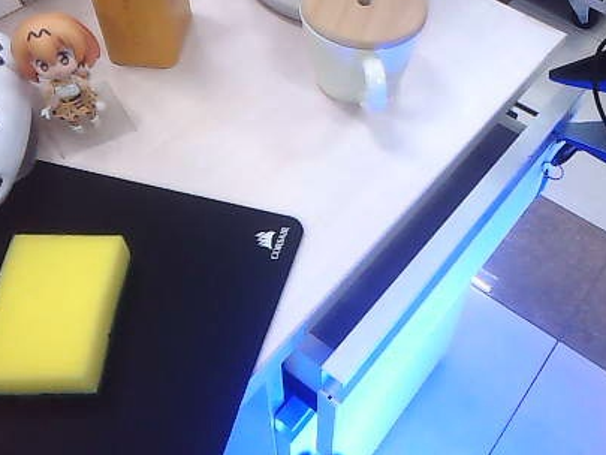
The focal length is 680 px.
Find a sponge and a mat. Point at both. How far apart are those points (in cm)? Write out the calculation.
Sponge: at (50, 312), depth ≈ 41.1 cm
Mat: at (121, 433), depth ≈ 40.3 cm
Difference across the image ≈ 8.4 cm
Depth difference = 41.1 - 40.3 = 0.8 cm
Straight-line distance = sqrt(difference across the image^2 + depth difference^2) = sqrt(8.4^2 + 0.8^2) = 8.4 cm
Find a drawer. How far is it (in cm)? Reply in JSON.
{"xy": [412, 312], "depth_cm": 49.9}
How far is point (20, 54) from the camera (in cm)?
48.7
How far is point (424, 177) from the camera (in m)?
0.55
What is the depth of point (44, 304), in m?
0.41
